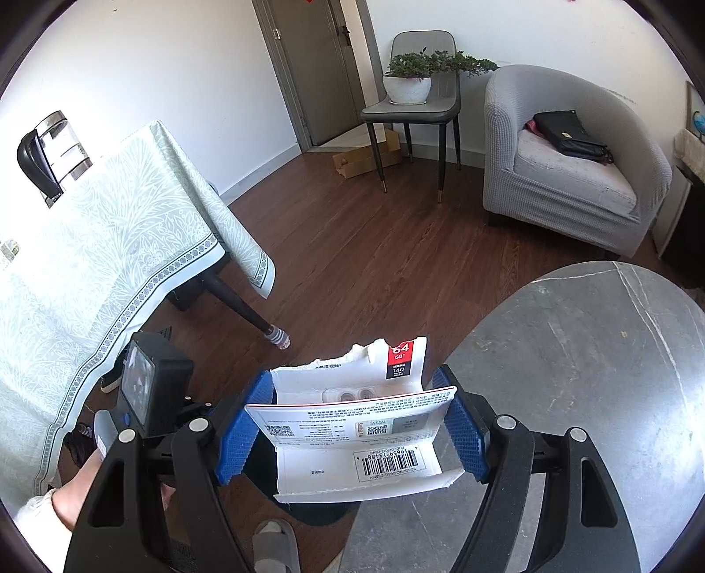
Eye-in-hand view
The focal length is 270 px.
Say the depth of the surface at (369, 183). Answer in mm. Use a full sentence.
The surface at (369, 183) is at a depth of 1395 mm.

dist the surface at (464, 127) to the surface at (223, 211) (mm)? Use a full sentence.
As the crow flies, the surface at (464, 127) to the surface at (223, 211) is 1356 mm.

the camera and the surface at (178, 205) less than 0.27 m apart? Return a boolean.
false

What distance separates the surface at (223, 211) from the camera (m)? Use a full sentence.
The camera sees the surface at (223, 211) at a depth of 0.428 m.

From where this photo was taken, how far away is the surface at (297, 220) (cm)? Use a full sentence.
The camera sees the surface at (297, 220) at a depth of 129.5 cm.

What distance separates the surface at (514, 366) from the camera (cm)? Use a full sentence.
The z-distance from the camera to the surface at (514, 366) is 15.3 cm.

